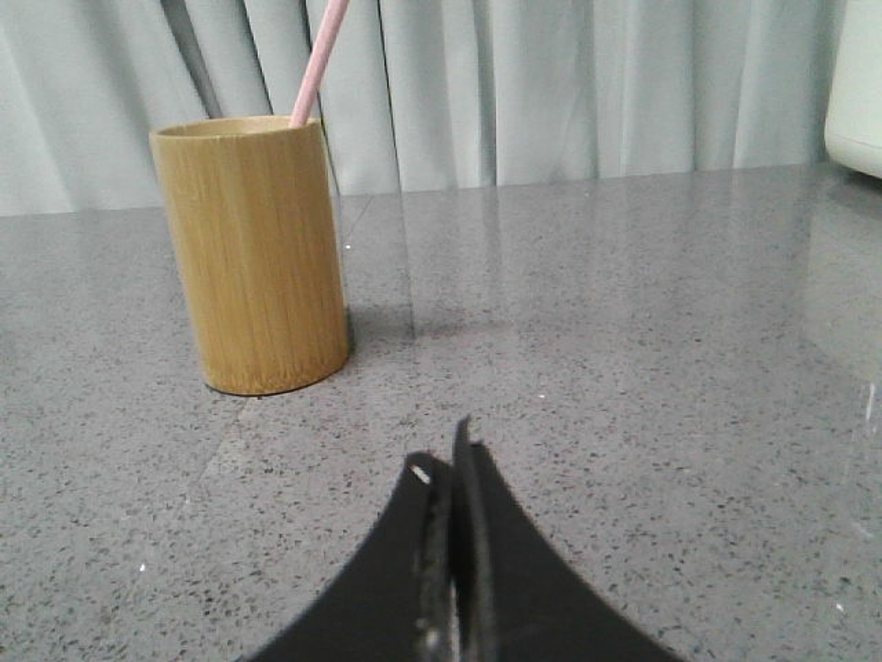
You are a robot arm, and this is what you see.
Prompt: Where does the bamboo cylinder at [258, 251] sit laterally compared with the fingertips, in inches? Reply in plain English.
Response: The arm's lateral step to align the jaws with the bamboo cylinder at [258, 251] is 3.5in left.

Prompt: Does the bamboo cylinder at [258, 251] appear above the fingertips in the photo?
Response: Yes.

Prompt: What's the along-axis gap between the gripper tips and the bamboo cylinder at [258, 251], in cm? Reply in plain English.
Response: The approach depth from the fingertips to the bamboo cylinder at [258, 251] is about 21.3cm.

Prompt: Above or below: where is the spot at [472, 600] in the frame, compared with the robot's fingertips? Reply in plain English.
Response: The spot at [472, 600] appears below the robot's fingertips in the frame.

